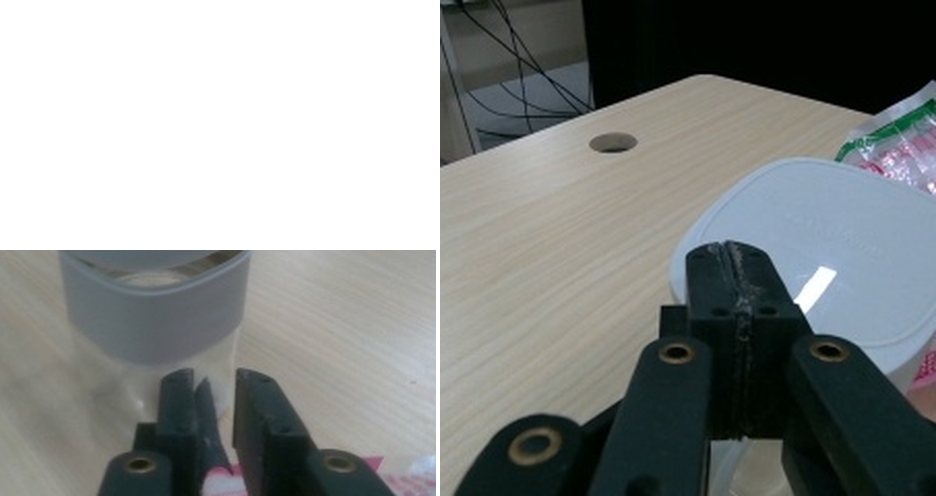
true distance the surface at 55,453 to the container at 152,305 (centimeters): 11
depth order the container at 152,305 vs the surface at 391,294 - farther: surface at 391,294
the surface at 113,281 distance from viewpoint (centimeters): 14
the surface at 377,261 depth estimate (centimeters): 40
